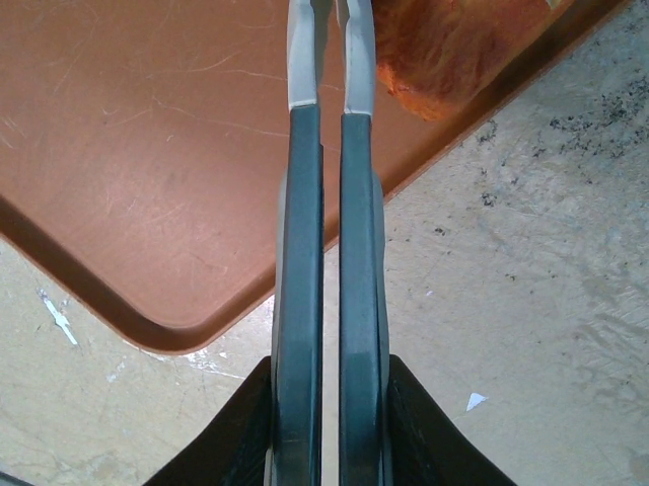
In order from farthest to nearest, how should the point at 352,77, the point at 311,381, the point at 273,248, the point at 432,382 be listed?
the point at 432,382
the point at 273,248
the point at 352,77
the point at 311,381

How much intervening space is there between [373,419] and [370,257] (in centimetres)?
3.2

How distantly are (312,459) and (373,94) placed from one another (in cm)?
8.0

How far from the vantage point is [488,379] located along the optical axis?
220mm

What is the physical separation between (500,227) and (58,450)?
1.026 feet

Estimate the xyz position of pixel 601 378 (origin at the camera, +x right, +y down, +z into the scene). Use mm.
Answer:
(151, 75, 214)

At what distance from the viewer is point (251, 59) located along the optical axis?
0.538ft

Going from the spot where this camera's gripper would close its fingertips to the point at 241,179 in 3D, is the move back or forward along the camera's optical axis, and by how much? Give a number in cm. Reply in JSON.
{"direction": "forward", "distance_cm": 8.8}

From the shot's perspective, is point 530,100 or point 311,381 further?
point 530,100

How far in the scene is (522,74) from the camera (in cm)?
15.7

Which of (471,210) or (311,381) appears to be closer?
(311,381)

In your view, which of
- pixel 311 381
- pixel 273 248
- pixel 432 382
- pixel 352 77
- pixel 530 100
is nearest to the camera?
pixel 311 381

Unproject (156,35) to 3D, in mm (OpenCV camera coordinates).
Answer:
(-70, -85, 163)

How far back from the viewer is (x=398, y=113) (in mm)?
168

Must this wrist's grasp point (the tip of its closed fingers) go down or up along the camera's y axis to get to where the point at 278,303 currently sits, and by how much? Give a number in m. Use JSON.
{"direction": "up", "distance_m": 0.020}

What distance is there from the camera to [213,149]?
17.9cm

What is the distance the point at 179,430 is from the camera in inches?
9.89

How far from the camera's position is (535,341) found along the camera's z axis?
0.21 metres

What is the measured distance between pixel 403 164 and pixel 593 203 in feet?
0.29

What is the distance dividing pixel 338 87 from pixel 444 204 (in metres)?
0.07

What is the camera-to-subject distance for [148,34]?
16.3 centimetres

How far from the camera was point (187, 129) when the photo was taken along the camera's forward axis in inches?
6.95

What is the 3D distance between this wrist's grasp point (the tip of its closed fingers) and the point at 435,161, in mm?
103

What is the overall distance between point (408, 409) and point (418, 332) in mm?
150

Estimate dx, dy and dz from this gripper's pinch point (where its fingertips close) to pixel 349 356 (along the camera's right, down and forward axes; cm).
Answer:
(0.3, -1.0, -1.7)

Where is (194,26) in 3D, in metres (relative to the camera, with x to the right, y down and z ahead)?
(-0.053, -0.087, 0.161)

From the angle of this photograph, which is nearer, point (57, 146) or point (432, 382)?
point (57, 146)
